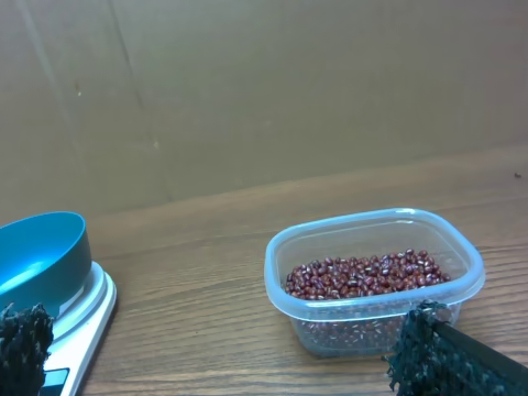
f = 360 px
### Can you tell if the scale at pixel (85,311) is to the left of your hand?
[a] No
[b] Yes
b

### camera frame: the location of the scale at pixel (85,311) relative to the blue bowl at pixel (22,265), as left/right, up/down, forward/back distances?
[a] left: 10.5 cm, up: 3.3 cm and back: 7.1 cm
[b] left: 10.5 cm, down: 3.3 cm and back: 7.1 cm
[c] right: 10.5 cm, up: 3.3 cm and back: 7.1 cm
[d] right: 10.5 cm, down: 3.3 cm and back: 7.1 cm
d

